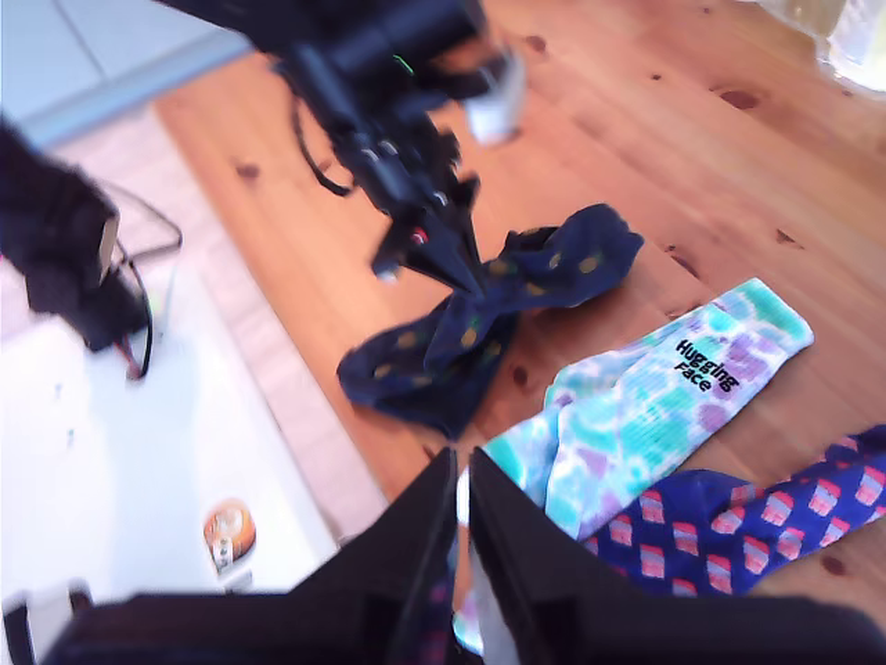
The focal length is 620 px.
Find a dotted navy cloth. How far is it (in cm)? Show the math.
Position in the image: (425, 373)
Endpoints: (385, 412), (603, 205)
Apparent size = √((603 − 385)² + (412 − 205)²) = 301 px
Physical size ≈ 25.5 cm
Distance from the camera = focal length × physical size / apparent size = 620 × 25.5 / 301 = 52.5 cm
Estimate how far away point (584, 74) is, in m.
0.71
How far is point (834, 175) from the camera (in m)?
0.58
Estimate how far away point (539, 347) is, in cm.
52.4
